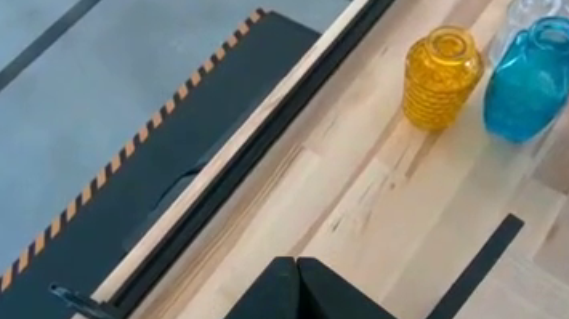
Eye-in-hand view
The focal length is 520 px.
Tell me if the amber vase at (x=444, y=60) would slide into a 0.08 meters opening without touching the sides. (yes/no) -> yes
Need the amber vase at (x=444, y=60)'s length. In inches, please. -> approximately 4.0 inches
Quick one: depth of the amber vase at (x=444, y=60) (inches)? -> approximately 18.7 inches
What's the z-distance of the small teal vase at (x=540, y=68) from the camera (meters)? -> approximately 0.448 meters
